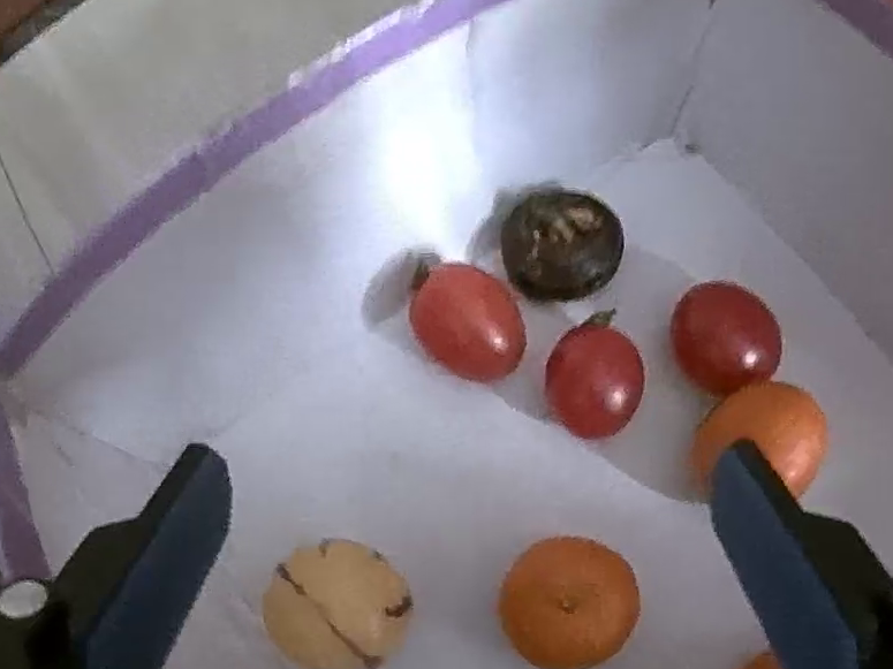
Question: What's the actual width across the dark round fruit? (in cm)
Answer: I'd put it at 4.3 centimeters.

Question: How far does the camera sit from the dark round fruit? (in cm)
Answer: Depth: 23.1 centimeters.

